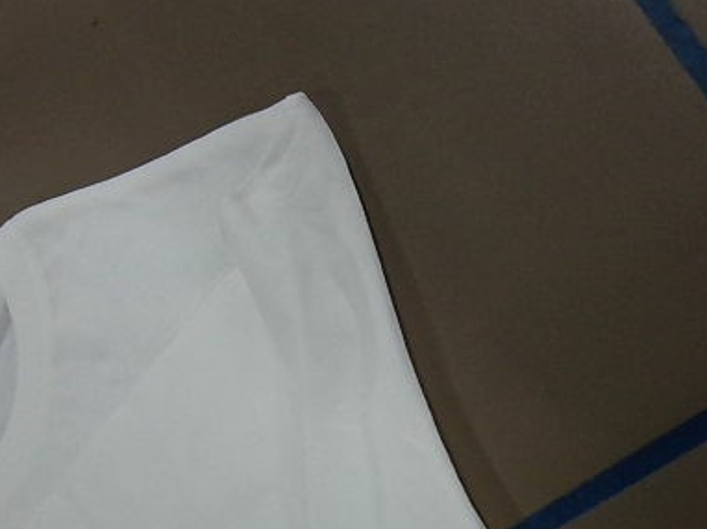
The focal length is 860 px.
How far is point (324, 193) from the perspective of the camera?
1.255 ft

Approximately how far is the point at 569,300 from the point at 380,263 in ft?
0.276

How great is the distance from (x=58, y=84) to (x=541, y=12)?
10.22 inches

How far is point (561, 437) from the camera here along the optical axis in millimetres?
328

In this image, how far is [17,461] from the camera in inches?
18.49

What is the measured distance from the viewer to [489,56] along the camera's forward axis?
351 millimetres

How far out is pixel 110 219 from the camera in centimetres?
44.5

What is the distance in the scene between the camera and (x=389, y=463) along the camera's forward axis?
1.179 feet

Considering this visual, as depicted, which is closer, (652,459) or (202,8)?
(652,459)

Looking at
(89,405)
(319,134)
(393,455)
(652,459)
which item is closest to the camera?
(652,459)

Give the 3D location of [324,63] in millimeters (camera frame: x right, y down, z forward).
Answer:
(-12, -89, 389)

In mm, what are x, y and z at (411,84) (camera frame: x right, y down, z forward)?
(25, -77, 368)

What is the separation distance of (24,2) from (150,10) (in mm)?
87

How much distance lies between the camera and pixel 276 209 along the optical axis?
15.50 inches

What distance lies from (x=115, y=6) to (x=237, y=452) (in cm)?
23.1

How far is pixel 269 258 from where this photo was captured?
15.50 inches

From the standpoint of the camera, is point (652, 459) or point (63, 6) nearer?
point (652, 459)

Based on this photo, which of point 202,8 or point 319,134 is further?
point 202,8

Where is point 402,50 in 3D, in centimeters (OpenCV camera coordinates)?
(2.1, -9.1, 37.0)

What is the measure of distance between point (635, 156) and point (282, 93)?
0.164 m

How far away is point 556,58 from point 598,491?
171mm

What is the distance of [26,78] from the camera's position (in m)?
0.478

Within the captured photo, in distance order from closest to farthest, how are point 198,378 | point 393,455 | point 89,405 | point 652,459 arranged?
point 652,459 < point 393,455 < point 198,378 < point 89,405
